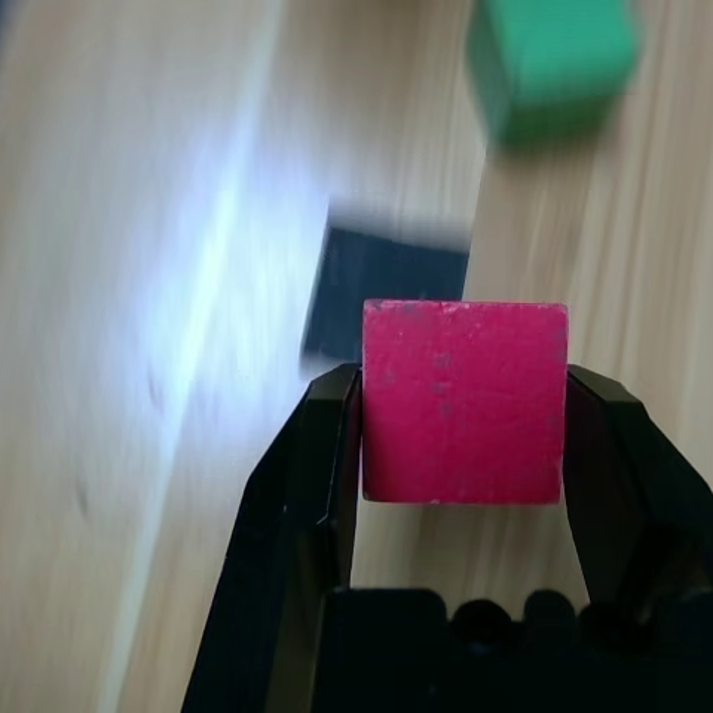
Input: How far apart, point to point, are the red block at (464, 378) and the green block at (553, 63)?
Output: Taking depth into account, the red block at (464, 378) and the green block at (553, 63) are 11.1 cm apart.
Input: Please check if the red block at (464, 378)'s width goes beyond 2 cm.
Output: yes
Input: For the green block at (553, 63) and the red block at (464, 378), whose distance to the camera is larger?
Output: In terms of distance to the camera, between the green block at (553, 63) and the red block at (464, 378) the larger belongs to the green block.
